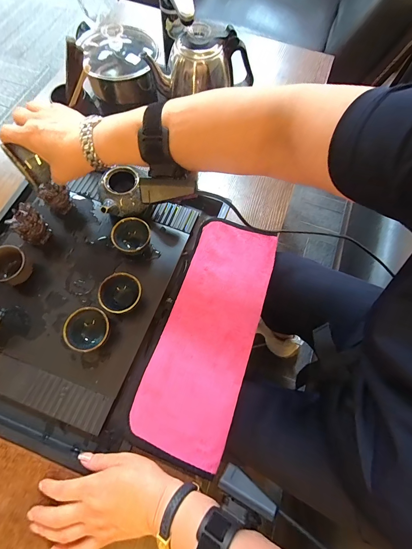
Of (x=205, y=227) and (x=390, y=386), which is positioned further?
(x=205, y=227)

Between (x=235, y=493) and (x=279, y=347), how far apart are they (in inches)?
23.90

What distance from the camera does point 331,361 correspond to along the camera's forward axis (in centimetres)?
37.4

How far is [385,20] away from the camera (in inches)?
30.19

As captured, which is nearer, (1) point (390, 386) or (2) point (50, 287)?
(1) point (390, 386)

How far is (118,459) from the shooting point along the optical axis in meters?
0.339

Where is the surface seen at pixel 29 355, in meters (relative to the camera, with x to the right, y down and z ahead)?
(-0.270, 0.124, 0.410)

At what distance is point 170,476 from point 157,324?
208 mm

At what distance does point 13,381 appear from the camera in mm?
396

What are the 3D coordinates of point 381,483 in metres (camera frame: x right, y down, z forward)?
(0.134, 0.159, 0.204)

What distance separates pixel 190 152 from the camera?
11.45 inches

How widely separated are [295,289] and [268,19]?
1.082 metres

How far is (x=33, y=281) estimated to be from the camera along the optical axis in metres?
0.483

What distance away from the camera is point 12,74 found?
4.410ft

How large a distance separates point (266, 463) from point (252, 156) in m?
0.444

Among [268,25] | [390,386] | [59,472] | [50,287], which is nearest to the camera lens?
[390,386]

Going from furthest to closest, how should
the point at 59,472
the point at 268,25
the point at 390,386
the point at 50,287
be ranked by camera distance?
1. the point at 268,25
2. the point at 50,287
3. the point at 59,472
4. the point at 390,386

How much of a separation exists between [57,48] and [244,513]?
2.107 m

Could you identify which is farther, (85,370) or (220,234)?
(220,234)

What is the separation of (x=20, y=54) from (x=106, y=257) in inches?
66.31

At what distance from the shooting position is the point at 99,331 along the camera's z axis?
1.358 ft

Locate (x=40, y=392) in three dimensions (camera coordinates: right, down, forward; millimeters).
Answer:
(-242, 173, 391)

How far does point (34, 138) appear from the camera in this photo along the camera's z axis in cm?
32.4
